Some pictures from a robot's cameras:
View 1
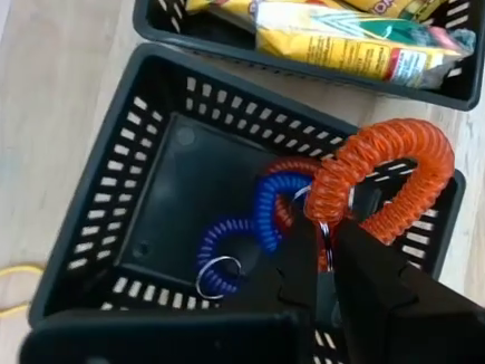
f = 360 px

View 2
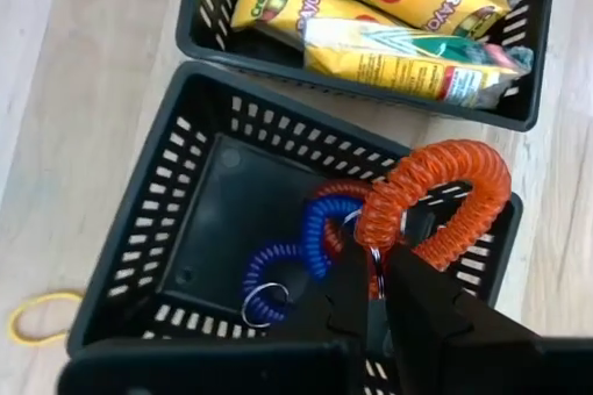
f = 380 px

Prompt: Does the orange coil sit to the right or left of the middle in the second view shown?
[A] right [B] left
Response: [A] right

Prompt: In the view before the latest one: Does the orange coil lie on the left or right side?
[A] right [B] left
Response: [A] right

